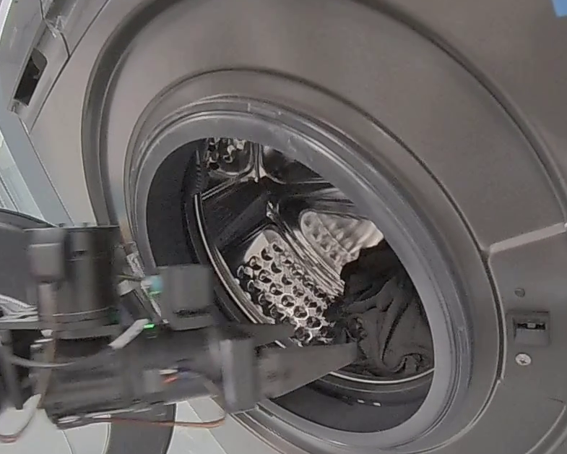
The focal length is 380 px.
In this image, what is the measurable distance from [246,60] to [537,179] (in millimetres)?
151

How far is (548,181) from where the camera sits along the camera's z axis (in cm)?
12.5

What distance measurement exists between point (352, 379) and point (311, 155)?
0.283 meters

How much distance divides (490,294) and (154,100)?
0.244 meters

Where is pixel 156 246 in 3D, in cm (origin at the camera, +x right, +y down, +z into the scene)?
(-12.3, 1.6, 35.7)

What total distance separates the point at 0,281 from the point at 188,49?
0.996 ft

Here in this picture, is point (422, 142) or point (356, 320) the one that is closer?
point (422, 142)

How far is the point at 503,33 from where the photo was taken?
4.43 inches

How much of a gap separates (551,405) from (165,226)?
343 millimetres

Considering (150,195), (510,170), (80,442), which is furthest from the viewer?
(80,442)

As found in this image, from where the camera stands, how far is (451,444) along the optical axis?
227 millimetres

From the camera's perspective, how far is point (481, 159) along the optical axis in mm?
142

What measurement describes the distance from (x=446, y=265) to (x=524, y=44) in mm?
104

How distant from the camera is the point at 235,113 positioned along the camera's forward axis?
8.37 inches

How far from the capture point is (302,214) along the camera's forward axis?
633mm

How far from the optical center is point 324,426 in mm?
330

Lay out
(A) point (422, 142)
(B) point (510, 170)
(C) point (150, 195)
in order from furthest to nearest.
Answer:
(C) point (150, 195), (A) point (422, 142), (B) point (510, 170)

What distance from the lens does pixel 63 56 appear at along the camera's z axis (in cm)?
28.5

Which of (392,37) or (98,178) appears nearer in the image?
(392,37)

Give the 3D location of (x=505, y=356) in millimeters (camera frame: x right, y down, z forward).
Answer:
(120, 67, 173)

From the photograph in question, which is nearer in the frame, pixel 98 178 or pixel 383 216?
pixel 383 216

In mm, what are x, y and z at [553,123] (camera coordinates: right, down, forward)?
(95, -40, 114)

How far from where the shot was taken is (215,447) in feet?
2.558
